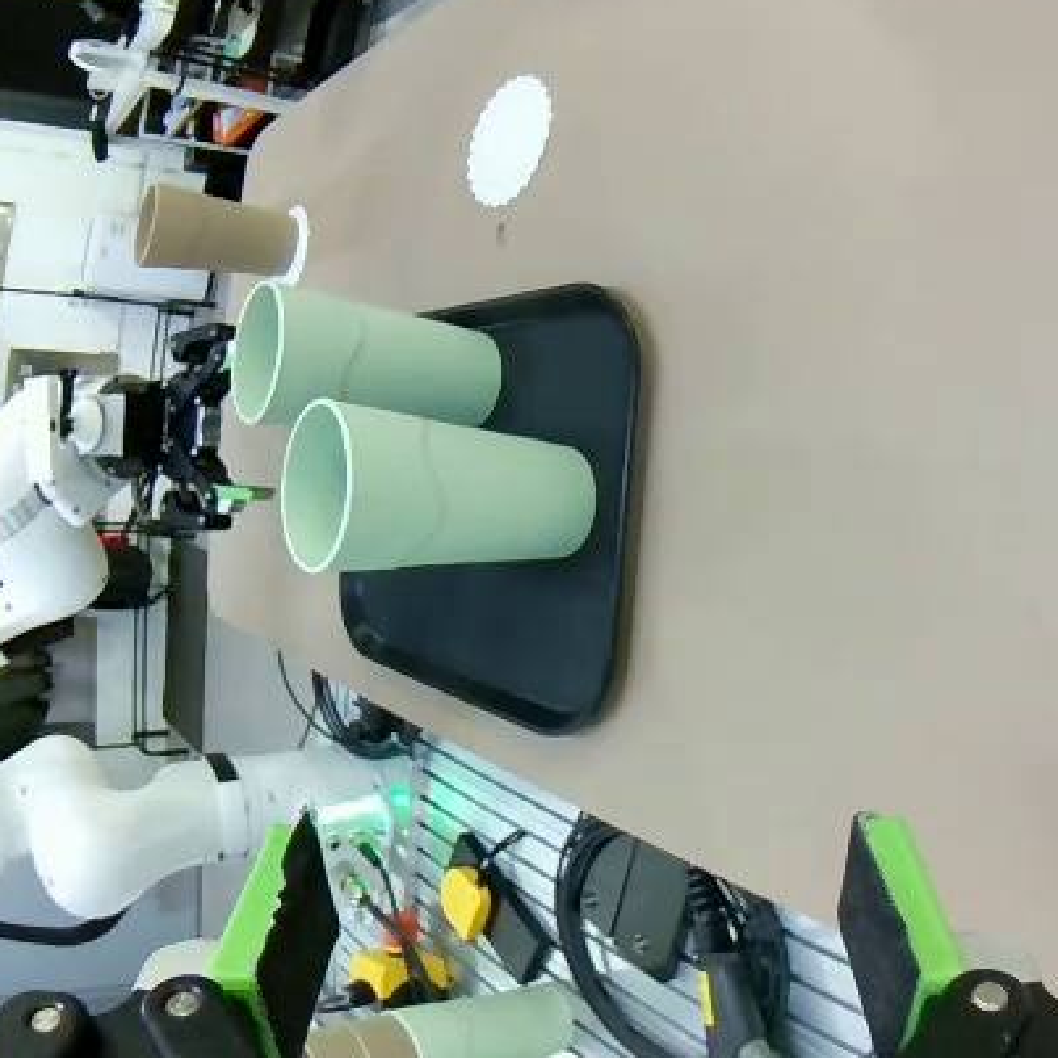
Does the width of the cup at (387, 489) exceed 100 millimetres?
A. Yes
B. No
B.
